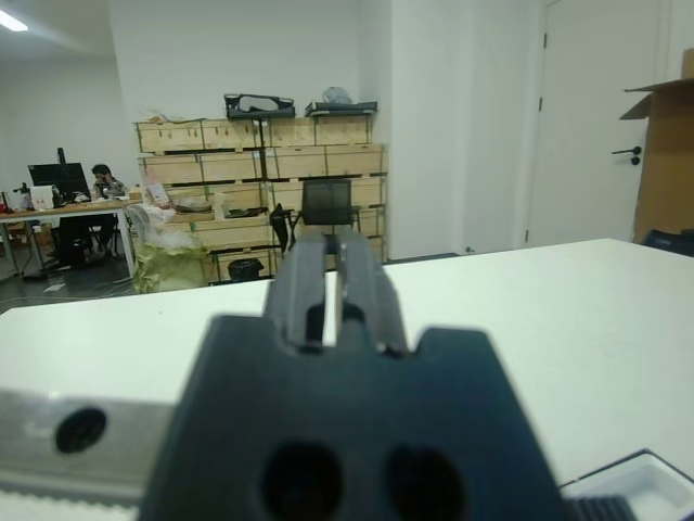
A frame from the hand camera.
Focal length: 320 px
Q: Guess how far the surface at (521, 221) is from the lens. [cm] No need to be exact. Don't use digits.
A: Two hundred ninety-one centimetres
Q: Judging from the image, how far is the box near (648, 491) from the person near (103, 181) (cm)? No need to be exact. Don't use digits.
A: Three hundred eighty-nine centimetres
Q: Is the surface at (118, 326) more distant from the camera than 30 centimetres? True or false?
A: True
Q: Given the person near (103, 181) and the surface at (573, 104), return the one closer to the camera.
A: The surface at (573, 104)
Q: How far does the camera sit from the box near (648, 491) (cm)? No need to be exact. Don't use digits.
A: Twenty centimetres
